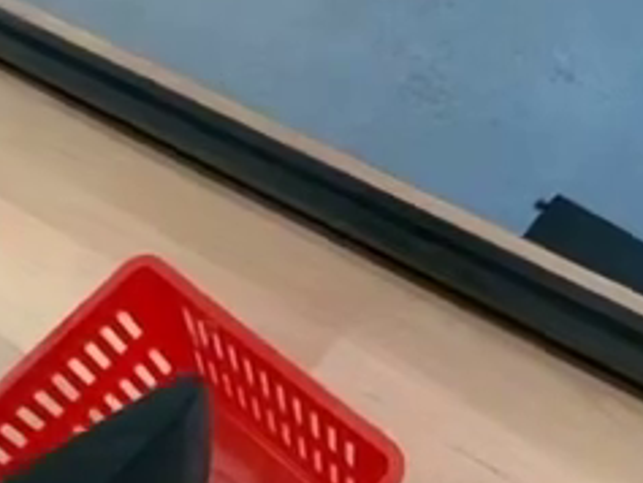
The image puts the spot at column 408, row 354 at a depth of 0.314 m.
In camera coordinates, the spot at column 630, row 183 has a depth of 1.306 m.
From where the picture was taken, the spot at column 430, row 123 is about 1.421 m away.
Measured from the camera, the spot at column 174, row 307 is 0.290 m away.
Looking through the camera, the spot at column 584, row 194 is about 1.310 m away.
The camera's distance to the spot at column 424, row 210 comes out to 0.327 m.
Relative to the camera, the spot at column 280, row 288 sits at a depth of 0.337 m.
